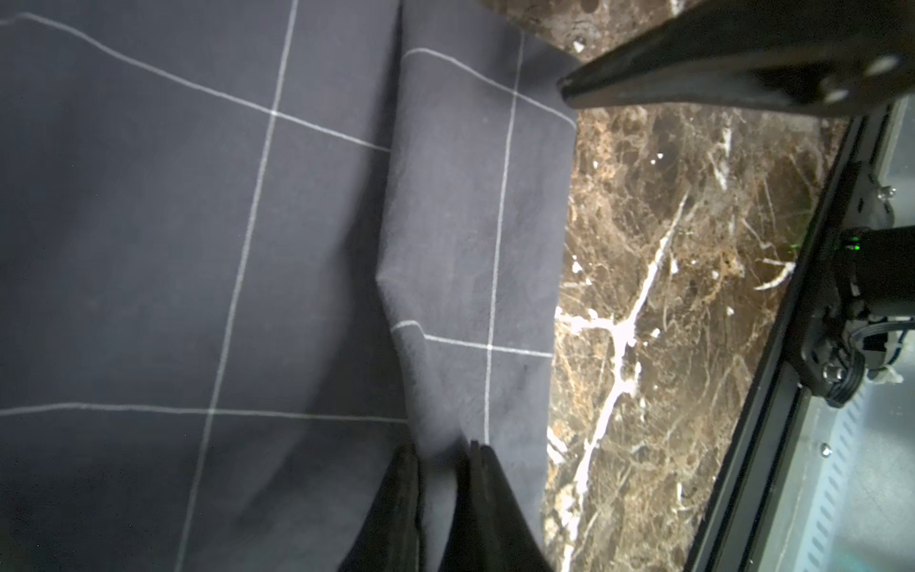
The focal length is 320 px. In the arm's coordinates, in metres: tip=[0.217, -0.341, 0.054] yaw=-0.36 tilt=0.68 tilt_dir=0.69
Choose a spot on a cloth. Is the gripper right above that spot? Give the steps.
Cloth: pixel (284, 195)
Spot straight below the gripper: (421, 425)
Error right in the image: about -0.051 m
Error up in the image: about 0.078 m
Image right, in the arm's axes = (cos(yaw), sin(yaw)) = (cos(-0.36), sin(-0.36)) = (0.936, -0.352)
Image up, in the arm's axes = (-sin(yaw), cos(yaw)) = (0.352, 0.936)
Move = error right * image right + error up * image up = -0.051 * (0.936, -0.352) + 0.078 * (0.352, 0.936) = (-0.020, 0.091) m
Goal = tip + move = (0.217, -0.341) + (-0.020, 0.091) = (0.197, -0.250) m
Distance to move = sqrt((-0.020)^2 + 0.091^2) = 0.093 m
Lined up (within 0.02 m)? 0.093 >= 0.02, so no
